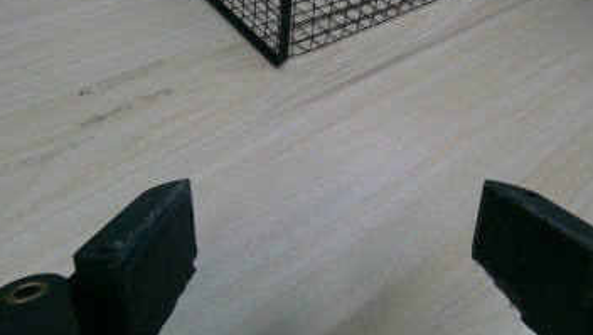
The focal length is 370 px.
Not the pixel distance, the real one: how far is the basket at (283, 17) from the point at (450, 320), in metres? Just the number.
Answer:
0.179
